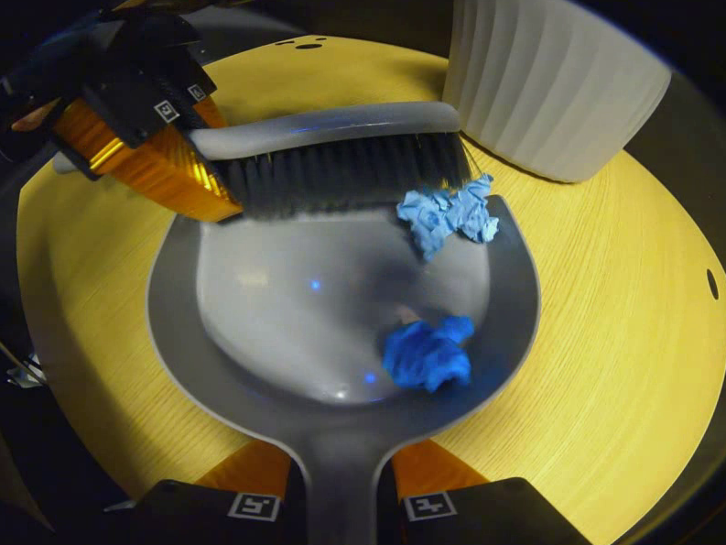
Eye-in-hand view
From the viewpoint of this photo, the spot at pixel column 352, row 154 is 14.0 cm away.
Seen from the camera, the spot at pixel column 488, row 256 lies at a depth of 16.4 cm.
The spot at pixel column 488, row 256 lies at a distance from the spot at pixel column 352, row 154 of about 10.1 cm.
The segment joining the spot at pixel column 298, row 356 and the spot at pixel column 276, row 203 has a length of 9.3 cm.
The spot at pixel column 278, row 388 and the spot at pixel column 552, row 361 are 16.0 cm apart.
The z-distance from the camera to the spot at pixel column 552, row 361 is 14.5 cm.
